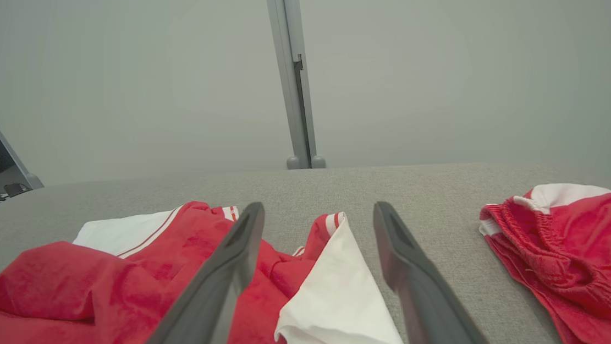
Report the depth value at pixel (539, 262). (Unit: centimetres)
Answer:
18.3 centimetres
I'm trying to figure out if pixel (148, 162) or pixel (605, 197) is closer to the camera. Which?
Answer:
pixel (605, 197)
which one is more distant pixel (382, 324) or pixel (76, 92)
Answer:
pixel (76, 92)
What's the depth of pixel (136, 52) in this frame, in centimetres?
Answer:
70.9 centimetres
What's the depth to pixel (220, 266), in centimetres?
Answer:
7.4 centimetres
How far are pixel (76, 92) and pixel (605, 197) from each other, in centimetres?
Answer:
112.8 centimetres
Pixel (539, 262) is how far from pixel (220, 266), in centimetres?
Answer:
22.5 centimetres
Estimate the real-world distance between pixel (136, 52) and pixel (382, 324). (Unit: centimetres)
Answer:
82.9 centimetres
